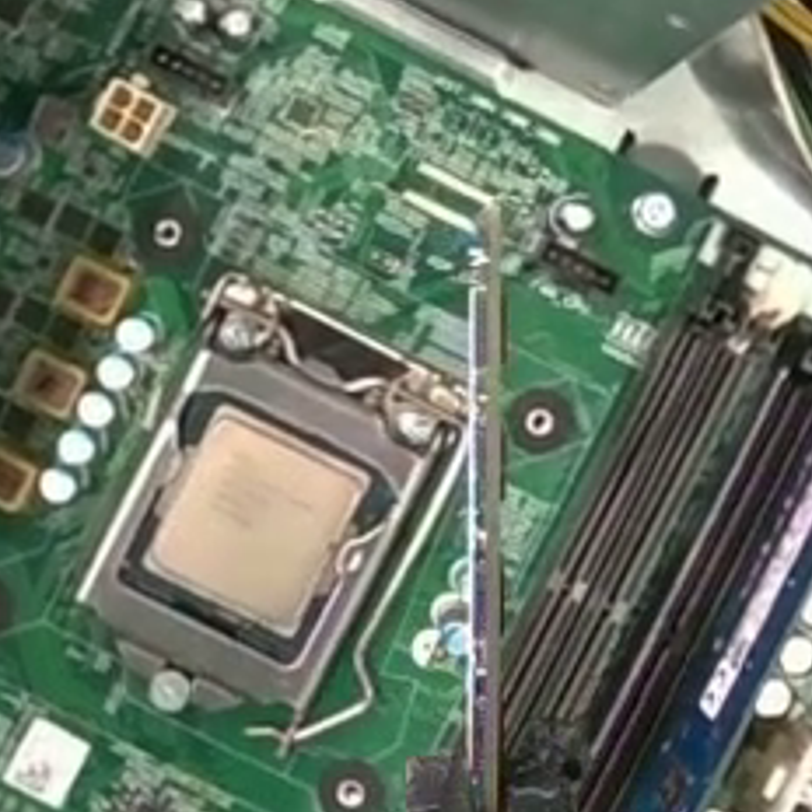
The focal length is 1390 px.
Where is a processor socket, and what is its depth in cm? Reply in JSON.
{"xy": [285, 477], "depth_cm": 24.5}
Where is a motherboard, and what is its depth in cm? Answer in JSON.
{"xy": [12, 603], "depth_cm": 25.0}
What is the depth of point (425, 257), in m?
0.252
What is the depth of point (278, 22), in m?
0.252
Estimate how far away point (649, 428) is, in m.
0.248
